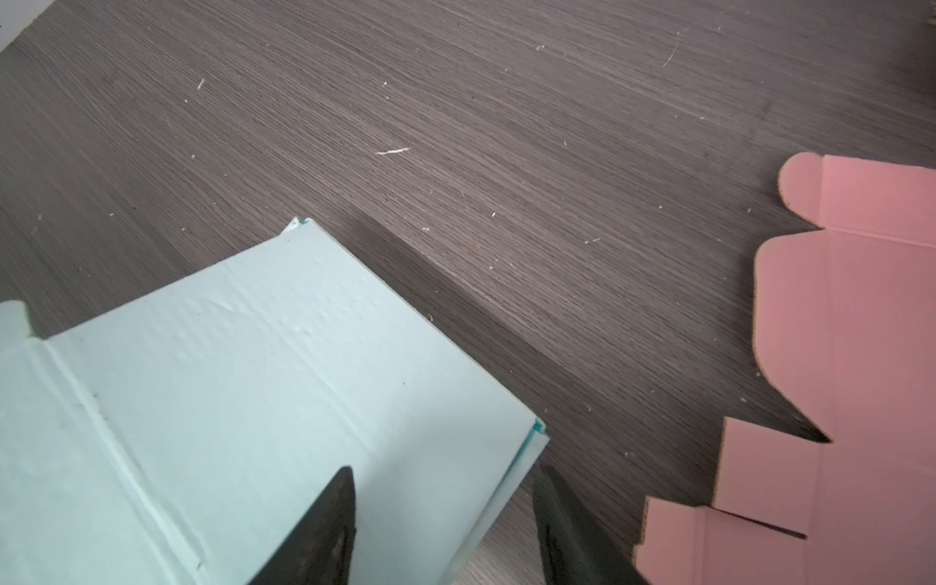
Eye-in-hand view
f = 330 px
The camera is eighteen centimetres above the table.
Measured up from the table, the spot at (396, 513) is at seven centimetres.
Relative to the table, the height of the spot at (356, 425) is seven centimetres.
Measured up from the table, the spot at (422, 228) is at zero centimetres.
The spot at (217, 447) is eight centimetres above the table.
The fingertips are eight centimetres off the table.
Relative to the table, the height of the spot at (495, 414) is five centimetres.
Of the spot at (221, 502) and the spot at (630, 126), the spot at (221, 502) is higher.
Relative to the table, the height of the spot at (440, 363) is five centimetres.
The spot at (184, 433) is nine centimetres above the table.
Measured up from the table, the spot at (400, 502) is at seven centimetres.
